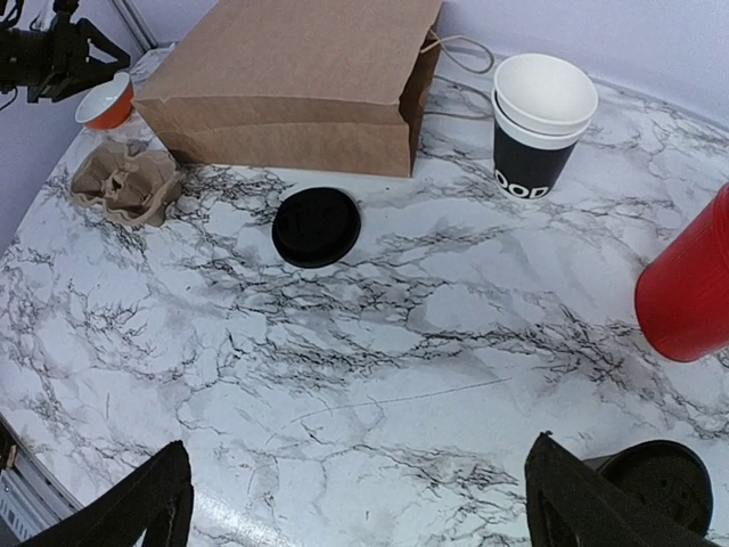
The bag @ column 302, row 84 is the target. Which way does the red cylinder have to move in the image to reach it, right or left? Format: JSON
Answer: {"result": "left"}
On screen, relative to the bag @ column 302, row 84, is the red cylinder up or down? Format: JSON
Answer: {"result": "down"}
